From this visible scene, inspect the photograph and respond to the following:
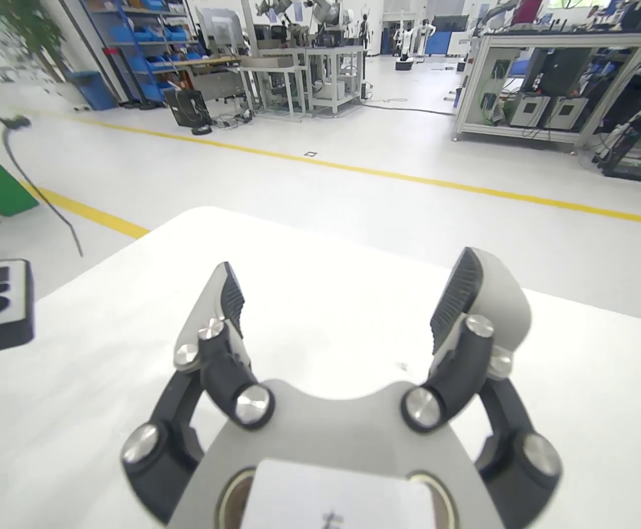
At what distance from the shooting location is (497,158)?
2247 mm

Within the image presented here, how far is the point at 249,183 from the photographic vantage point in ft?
6.60

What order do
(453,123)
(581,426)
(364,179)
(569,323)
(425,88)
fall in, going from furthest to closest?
1. (425,88)
2. (453,123)
3. (364,179)
4. (569,323)
5. (581,426)

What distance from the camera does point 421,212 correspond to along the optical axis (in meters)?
1.63

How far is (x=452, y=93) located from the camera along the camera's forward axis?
14.548 ft

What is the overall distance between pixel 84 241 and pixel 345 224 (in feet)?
5.53

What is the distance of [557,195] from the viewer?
5.646 feet

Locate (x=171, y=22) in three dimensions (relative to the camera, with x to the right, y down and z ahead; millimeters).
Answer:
(-2796, -3734, 3692)

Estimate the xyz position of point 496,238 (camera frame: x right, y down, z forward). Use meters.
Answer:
(0.994, -0.058, 1.413)

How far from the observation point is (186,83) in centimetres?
326.4

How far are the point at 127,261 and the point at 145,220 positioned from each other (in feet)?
5.24

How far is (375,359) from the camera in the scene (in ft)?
0.88

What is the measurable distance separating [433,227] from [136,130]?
398.0cm

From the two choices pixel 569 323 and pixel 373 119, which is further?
pixel 373 119

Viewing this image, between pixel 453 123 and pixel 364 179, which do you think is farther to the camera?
pixel 453 123

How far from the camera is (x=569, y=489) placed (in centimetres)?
18.9

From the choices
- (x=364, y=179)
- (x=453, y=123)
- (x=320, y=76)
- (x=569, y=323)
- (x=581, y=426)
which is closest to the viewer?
(x=581, y=426)

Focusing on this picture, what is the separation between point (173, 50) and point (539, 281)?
5751mm

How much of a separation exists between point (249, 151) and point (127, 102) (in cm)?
326.5

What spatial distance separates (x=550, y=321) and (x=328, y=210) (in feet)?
4.90

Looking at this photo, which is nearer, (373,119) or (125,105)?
(373,119)

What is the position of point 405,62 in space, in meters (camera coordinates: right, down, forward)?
(1.785, -4.972, 5.998)

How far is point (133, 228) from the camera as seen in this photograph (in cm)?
153.2
